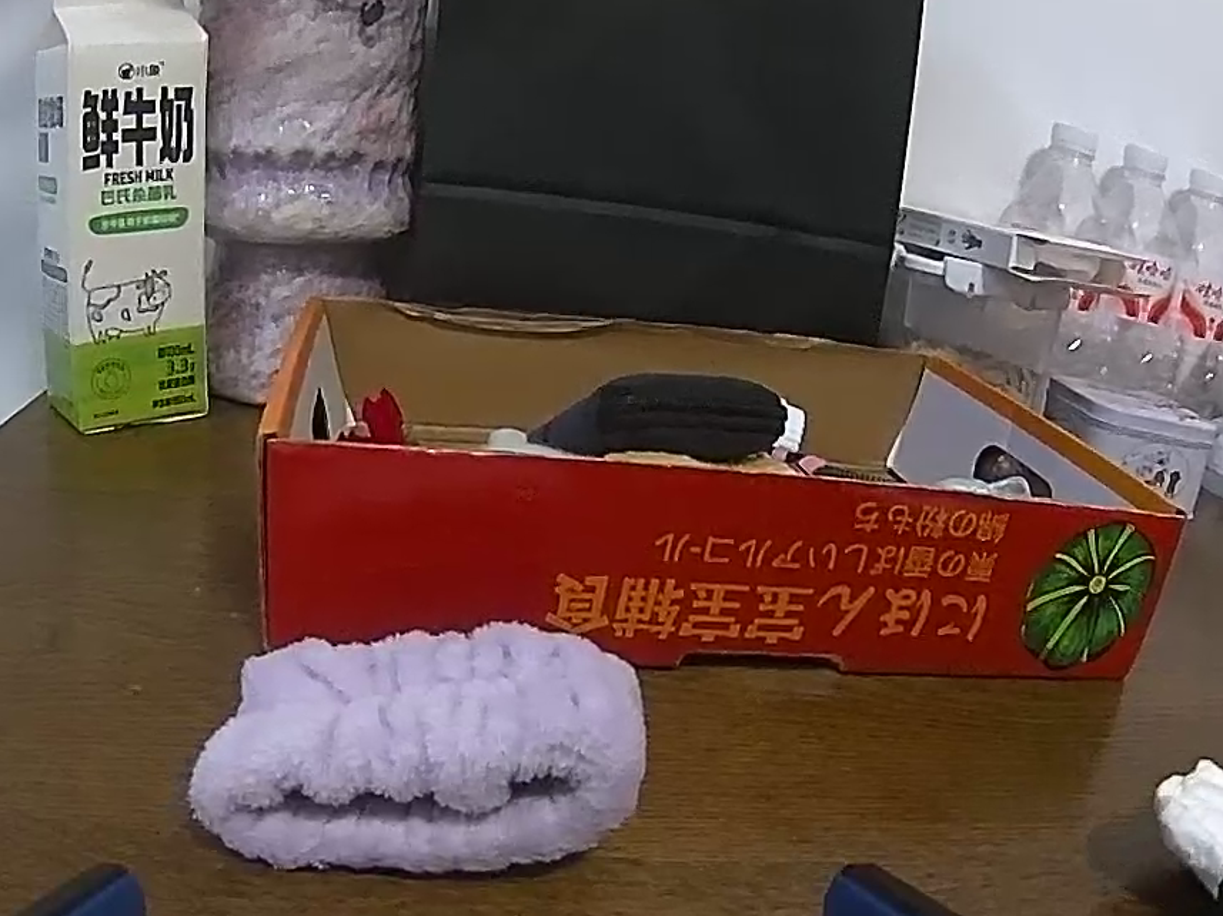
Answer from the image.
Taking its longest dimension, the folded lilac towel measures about 9.9 cm.
